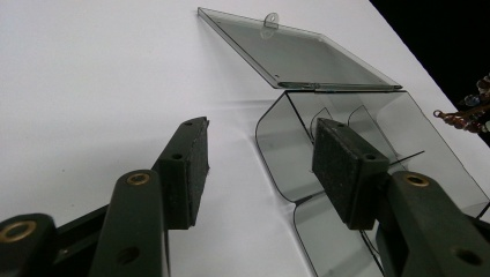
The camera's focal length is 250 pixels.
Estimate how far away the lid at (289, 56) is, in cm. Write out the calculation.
Real size ≈ 15.3 cm
Endpoints: (199, 15), (363, 91)
Size in pixels = √((363 - 199)² + (91 - 15)²) = 181 px
Distance from the camera = focal length · real size / size in pixels = 250 · 15.3 / 181 = 21.1 cm
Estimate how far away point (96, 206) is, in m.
0.114
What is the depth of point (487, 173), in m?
0.382
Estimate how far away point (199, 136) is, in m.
0.090
